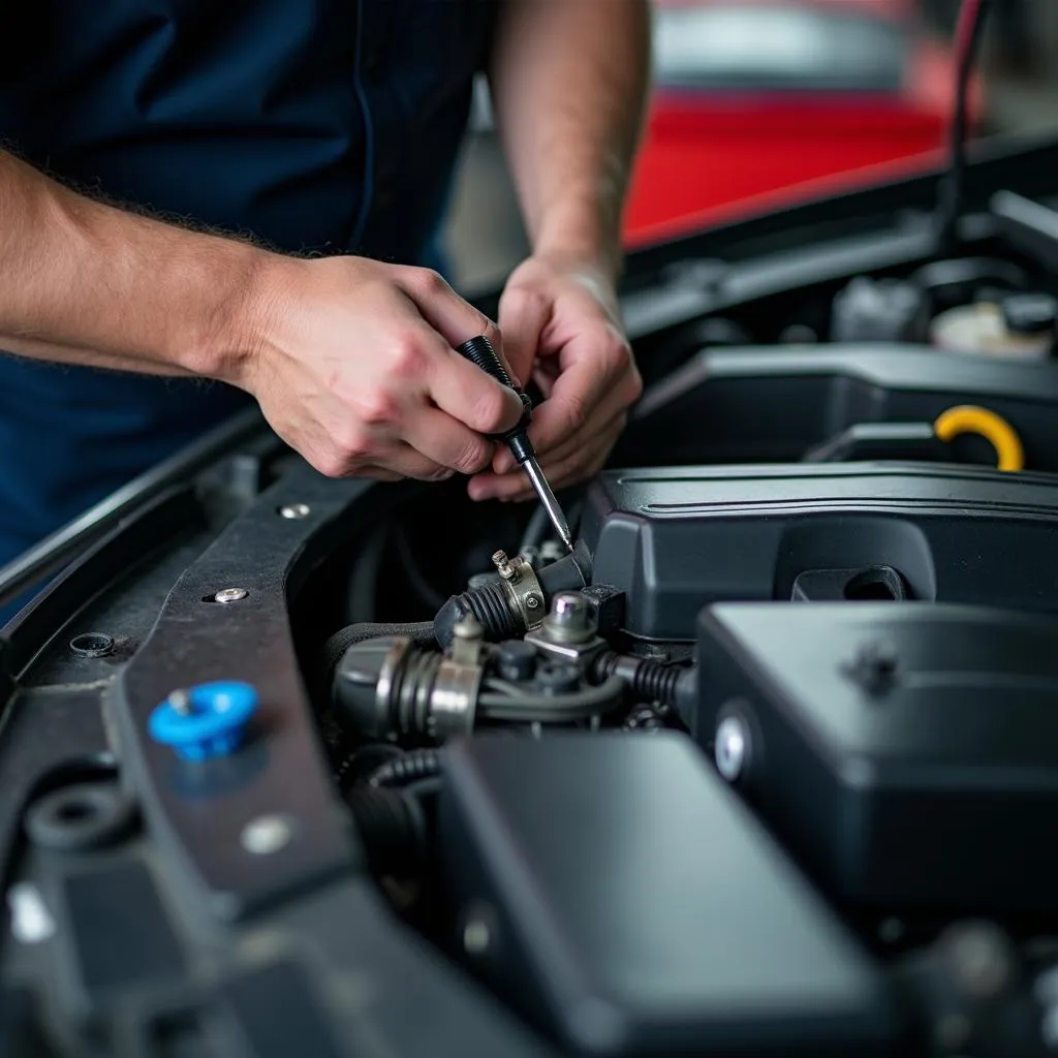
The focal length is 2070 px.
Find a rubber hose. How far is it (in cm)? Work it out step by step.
Position in the image: (368, 632)
Endpoints: (320, 656), (432, 622)
Size in the image = sqrt((432 - 320)**2 + (656 - 622)**2) = 117 px
Physical size ~ 7.0 cm
Distance = focal length * physical size / size in the image = 2070 * 7.0 / 117 = 123.8 cm
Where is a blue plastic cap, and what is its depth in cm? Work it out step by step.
Position in the image: (206, 719)
Endpoints: (151, 737), (258, 701)
Size in the image = sqrt((258 - 151)**2 + (737 - 701)**2) = 113 px
Physical size ~ 5.7 cm
Distance = focal length * physical size / size in the image = 2070 * 5.7 / 113 = 104.4 cm
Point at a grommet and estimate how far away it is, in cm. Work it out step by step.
Position in the image: (79, 817)
Endpoints: (26, 829), (131, 805)
Size in the image = sqrt((131 - 26)**2 + (829 - 805)**2) = 108 px
Physical size ~ 5.3 cm
Distance = focal length * physical size / size in the image = 2070 * 5.3 / 108 = 101.6 cm
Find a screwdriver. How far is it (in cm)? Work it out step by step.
Position in the image: (518, 434)
Endpoints: (477, 337), (570, 550)
Size in the image = sqrt((570 - 477)**2 + (550 - 337)**2) = 232 px
Physical size ~ 15.0 cm
Distance = focal length * physical size / size in the image = 2070 * 15.0 / 232 = 133.8 cm
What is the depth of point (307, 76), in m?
1.54
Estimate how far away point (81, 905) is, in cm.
95.4
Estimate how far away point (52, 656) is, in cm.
119.7
